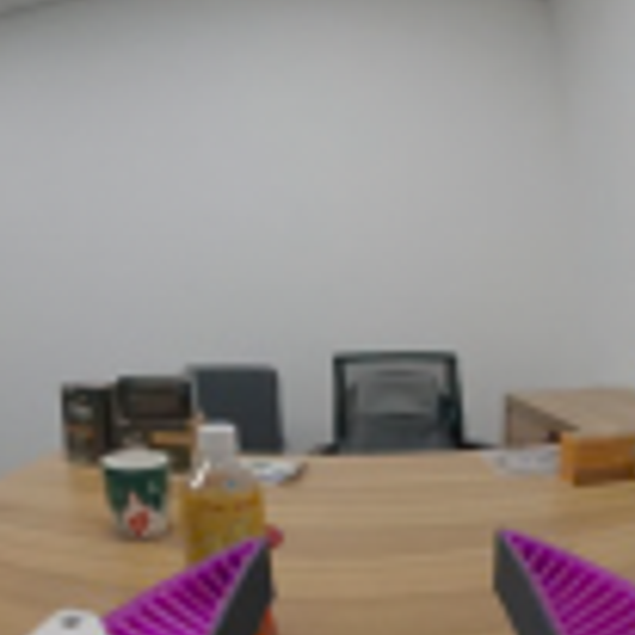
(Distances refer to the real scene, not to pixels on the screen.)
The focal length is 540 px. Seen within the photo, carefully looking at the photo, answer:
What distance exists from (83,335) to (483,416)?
1710 millimetres

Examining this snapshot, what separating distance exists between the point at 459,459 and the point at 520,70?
196.9 centimetres

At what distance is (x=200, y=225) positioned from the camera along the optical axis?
7.022ft

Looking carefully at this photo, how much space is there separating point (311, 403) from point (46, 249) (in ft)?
4.360

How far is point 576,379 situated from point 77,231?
224.5cm

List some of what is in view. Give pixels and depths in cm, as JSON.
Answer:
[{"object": "brown box", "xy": [607, 440], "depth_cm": 74.4}, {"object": "large wooden conference table", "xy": [385, 570], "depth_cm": 51.9}]

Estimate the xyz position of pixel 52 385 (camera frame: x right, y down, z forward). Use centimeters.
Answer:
(-115.5, 28.1, 211.5)

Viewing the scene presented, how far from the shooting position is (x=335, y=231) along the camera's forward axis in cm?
214.8

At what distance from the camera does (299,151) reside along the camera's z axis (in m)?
2.154

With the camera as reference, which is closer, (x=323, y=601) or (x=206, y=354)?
(x=323, y=601)

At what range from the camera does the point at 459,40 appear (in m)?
2.182

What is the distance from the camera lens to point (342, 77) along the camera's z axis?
2.167 m

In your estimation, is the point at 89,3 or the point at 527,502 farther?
the point at 89,3

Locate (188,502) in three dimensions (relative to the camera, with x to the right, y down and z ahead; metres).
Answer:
(-0.099, 0.136, 0.377)

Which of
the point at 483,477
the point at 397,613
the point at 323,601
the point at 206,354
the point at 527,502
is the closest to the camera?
the point at 397,613

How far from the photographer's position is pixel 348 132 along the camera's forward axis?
2.159 meters

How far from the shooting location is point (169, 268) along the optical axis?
213.4 centimetres

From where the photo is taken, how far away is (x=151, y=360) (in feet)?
6.969
